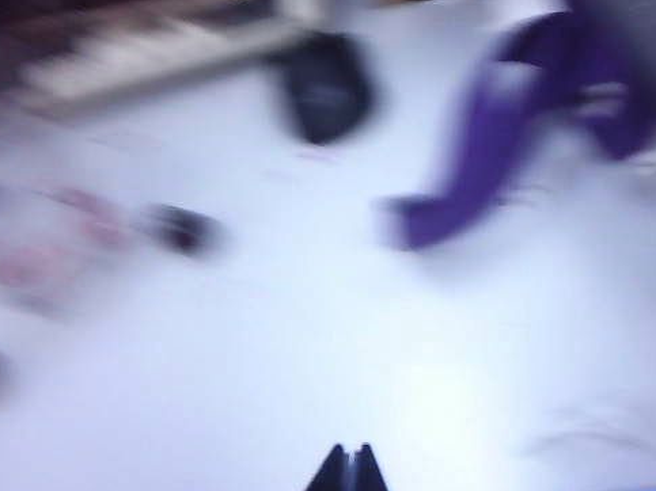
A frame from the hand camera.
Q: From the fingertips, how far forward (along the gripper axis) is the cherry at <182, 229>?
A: Roughly 21.9 cm.
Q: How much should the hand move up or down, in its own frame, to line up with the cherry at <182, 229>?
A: 10.5 cm down.
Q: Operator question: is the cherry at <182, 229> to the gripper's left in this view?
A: yep
